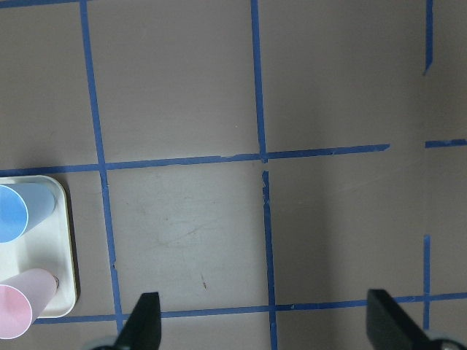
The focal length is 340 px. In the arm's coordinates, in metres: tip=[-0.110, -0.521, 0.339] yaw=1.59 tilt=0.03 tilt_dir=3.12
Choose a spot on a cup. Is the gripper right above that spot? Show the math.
Cup: pixel (26, 293)
Going straight down, the gripper lands at: (245, 194)
Offset right in the picture: about -0.293 m
Offset up in the picture: about -0.114 m
Picture right, in the arm's axes = (cos(yaw), sin(yaw)) = (cos(1.59), sin(1.59)) = (-0.019, 1.000)
Picture up, in the arm's axes = (-sin(yaw), cos(yaw)) = (-1.000, -0.019)
Move = offset right * picture right + offset up * picture up = -0.293 * (-0.019, 1.000) + (-0.114) * (-1.000, -0.019) = (0.120, -0.291) m
Goal = tip + move = (-0.110, -0.521) + (0.120, -0.291) = (0.010, -0.812) m
Distance to move = sqrt(0.120^2 + (-0.291)^2) = 0.315 m
Lined up (within 0.02 m)? 0.315 >= 0.02, so no
